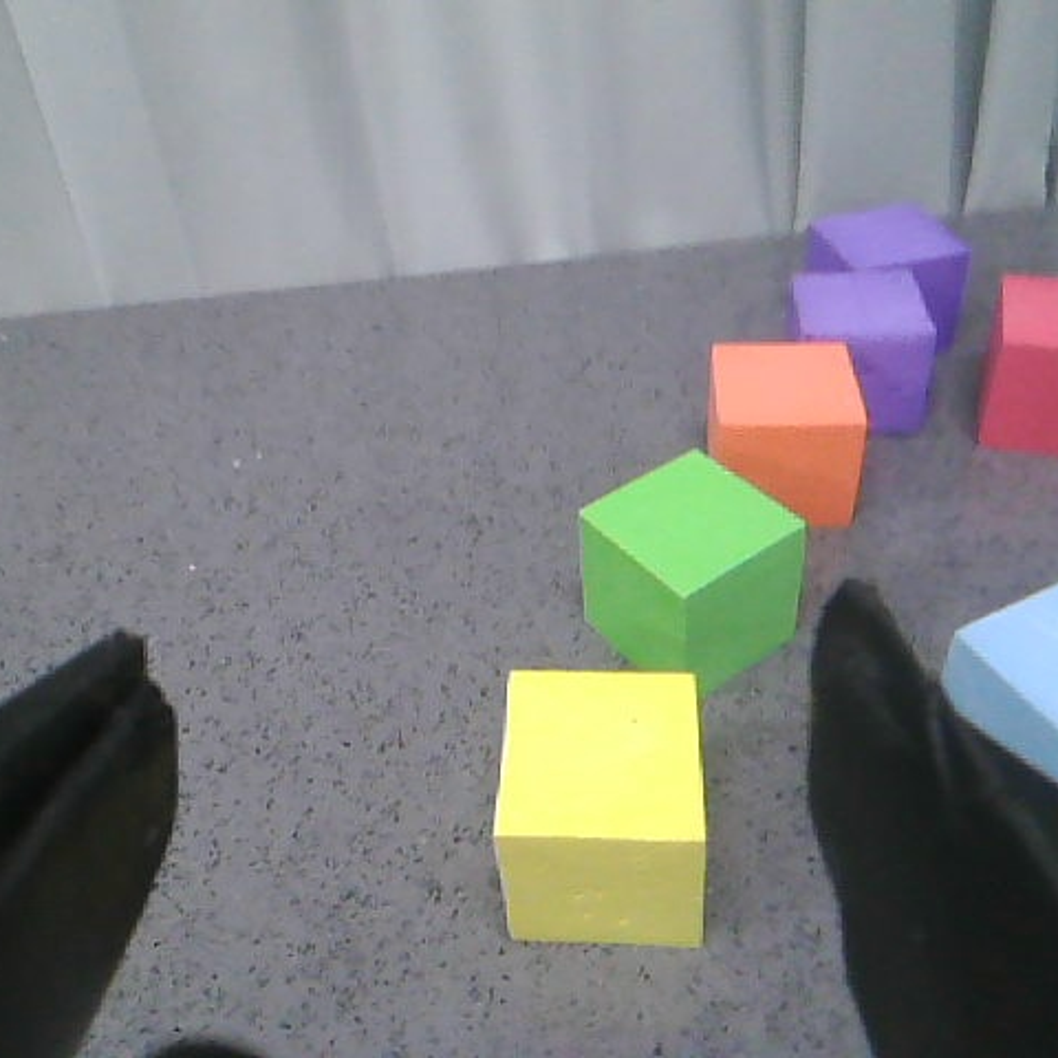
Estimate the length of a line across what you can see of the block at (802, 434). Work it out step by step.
True span ≈ 6.3 cm
Opposite edges: (708, 434), (865, 434)
Apparent span = 865 - 708 = 157 px
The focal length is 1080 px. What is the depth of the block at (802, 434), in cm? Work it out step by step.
Depth = focal length * true span / apparent span = 1080 * 6.3 / 157 = 43.3 cm
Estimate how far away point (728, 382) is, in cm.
47.0
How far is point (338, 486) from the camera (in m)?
0.536
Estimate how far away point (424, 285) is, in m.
0.691
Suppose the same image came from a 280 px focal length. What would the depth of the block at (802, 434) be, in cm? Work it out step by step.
Depth = focal length * true span / apparent span = 280 * 6.3 / 157 = 11.2 cm
